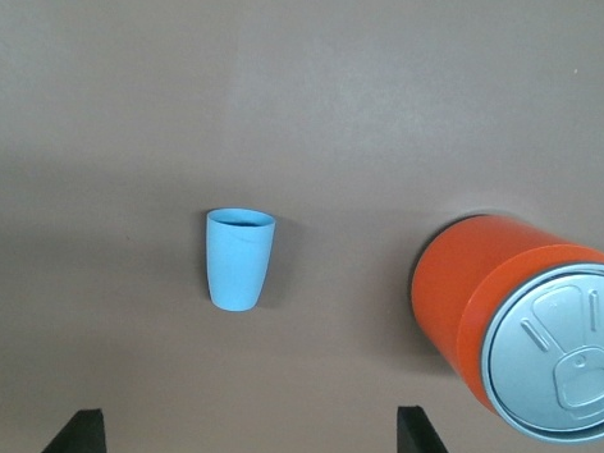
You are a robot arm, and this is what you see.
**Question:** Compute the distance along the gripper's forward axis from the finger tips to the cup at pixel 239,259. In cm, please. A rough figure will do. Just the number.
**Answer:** 38

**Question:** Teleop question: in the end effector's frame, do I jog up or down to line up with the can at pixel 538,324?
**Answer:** down

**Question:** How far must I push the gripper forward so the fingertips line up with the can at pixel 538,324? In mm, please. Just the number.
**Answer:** 241

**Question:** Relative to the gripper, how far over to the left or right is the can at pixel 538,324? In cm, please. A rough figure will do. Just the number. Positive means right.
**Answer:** +22

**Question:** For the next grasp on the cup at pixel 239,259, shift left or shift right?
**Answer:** left

